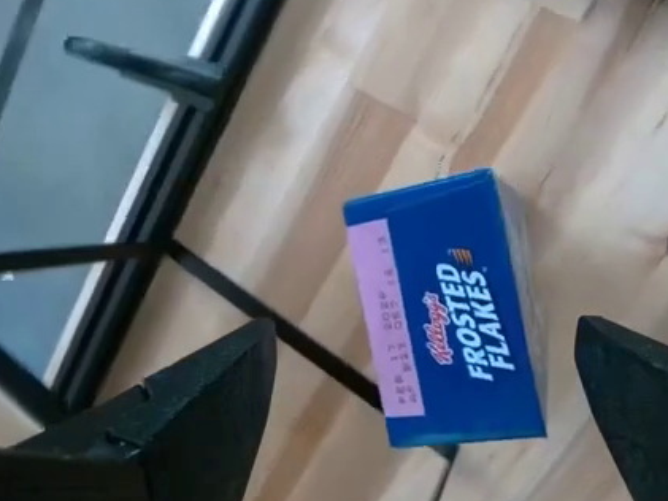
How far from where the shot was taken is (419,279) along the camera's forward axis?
13.8cm

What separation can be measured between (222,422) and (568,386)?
20.6cm

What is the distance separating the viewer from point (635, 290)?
8.79 inches

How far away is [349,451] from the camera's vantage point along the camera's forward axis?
0.28 meters

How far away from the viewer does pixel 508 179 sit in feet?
0.80

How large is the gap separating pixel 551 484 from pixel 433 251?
0.577 feet

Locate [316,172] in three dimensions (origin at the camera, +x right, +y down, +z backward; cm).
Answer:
(-0.9, -4.3, -28.4)

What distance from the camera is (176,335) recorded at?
1.074 feet

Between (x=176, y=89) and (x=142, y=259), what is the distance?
0.326ft

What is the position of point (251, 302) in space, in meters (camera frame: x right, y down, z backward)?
(-0.047, 0.030, -0.304)

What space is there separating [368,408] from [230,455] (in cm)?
20.4

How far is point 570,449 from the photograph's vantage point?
0.24m

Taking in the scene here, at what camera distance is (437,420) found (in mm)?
138

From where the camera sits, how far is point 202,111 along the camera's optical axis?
0.941 feet

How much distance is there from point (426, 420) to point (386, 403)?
12mm

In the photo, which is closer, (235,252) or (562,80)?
(562,80)

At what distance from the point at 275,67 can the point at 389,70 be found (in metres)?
0.07

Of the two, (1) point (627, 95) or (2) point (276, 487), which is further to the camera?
(2) point (276, 487)

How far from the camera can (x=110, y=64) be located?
0.28 metres

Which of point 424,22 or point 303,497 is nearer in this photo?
point 424,22

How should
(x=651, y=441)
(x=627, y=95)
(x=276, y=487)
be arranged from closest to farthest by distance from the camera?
1. (x=651, y=441)
2. (x=627, y=95)
3. (x=276, y=487)

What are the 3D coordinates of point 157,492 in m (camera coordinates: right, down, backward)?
(-0.021, 0.029, -0.064)

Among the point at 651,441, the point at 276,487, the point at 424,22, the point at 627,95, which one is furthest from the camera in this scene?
the point at 276,487
